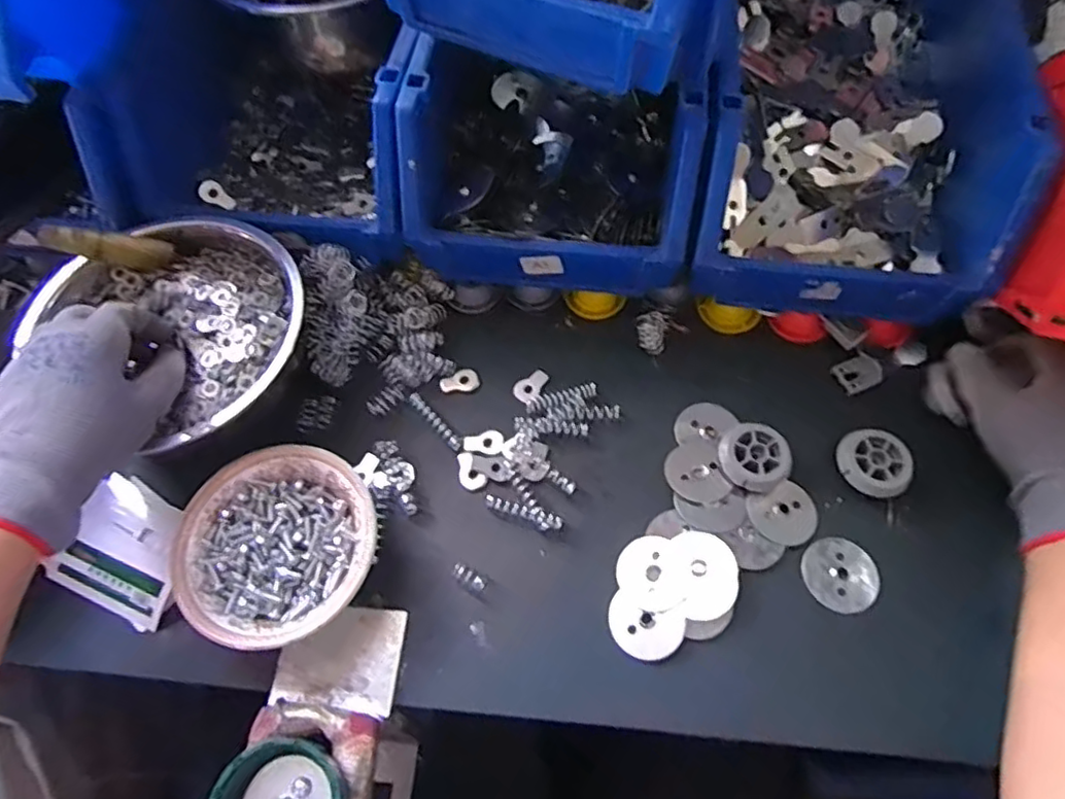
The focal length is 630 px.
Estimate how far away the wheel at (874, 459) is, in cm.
43.1
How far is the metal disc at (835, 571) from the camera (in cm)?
40.8
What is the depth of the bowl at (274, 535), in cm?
40.6
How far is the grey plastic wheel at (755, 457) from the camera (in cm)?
43.7
